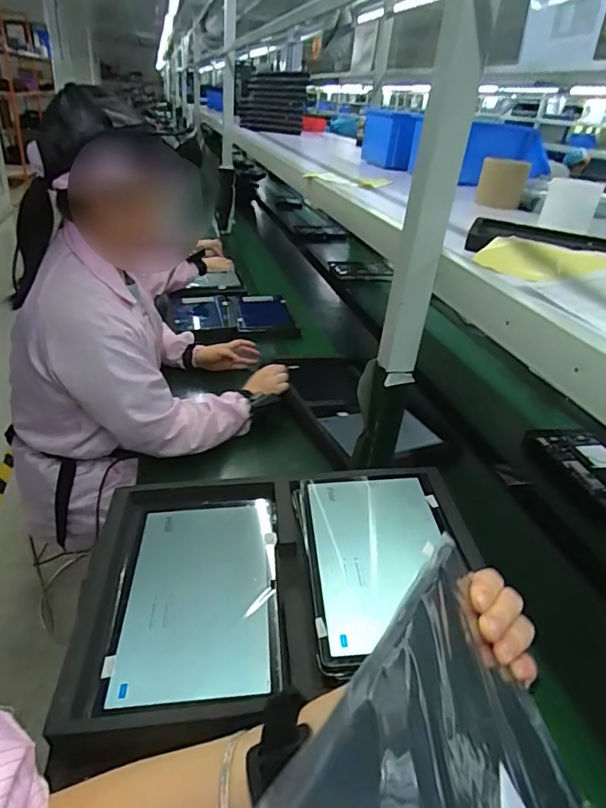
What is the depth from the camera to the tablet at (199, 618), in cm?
54.6
